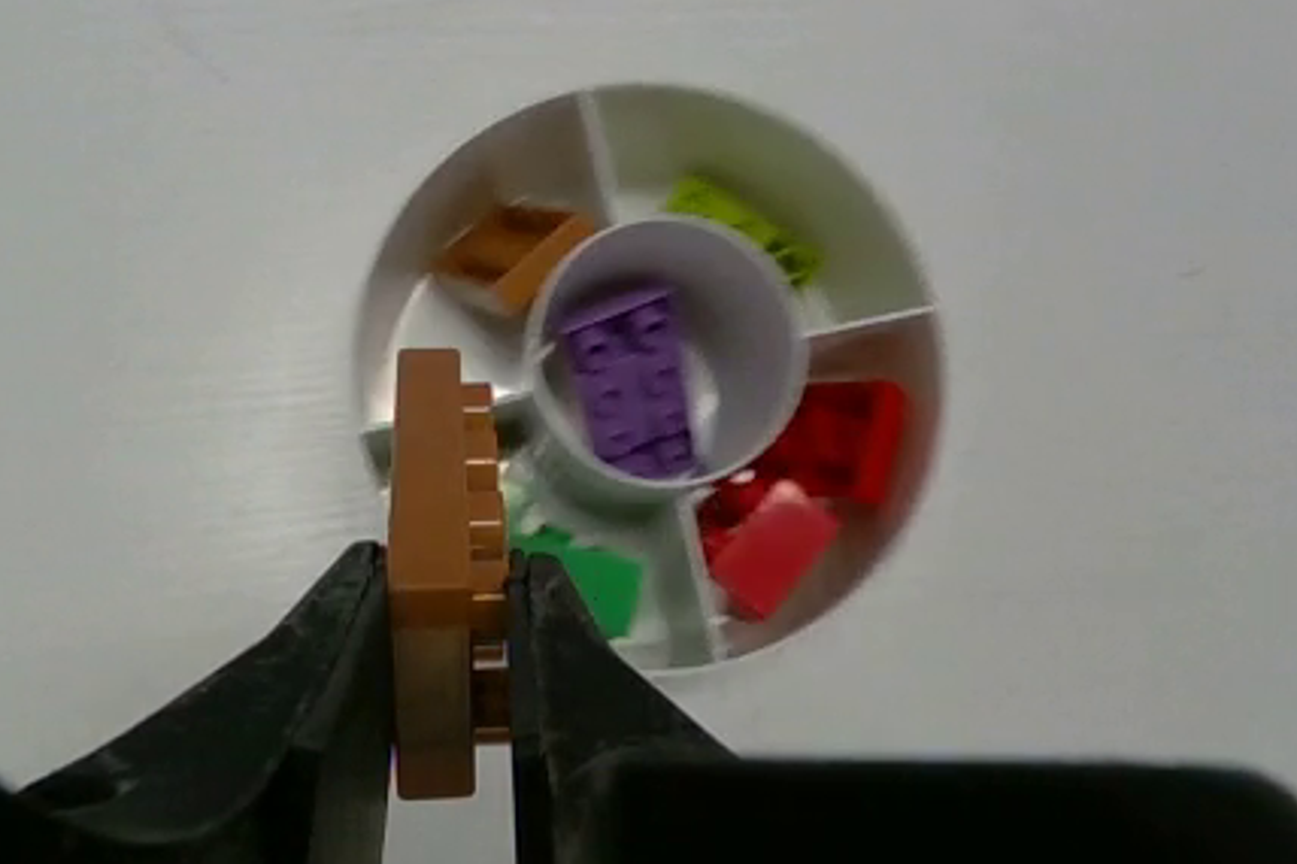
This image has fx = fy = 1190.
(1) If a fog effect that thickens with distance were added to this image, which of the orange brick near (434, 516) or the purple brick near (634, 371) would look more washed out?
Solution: the purple brick
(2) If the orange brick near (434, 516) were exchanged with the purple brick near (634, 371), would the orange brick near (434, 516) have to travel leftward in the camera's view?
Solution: no
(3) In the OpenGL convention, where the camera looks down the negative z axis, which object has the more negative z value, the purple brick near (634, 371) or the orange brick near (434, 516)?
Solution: the purple brick
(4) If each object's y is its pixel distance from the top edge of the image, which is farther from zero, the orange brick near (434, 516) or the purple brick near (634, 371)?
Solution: the orange brick
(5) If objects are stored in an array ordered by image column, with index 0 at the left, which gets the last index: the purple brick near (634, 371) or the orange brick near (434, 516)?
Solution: the purple brick
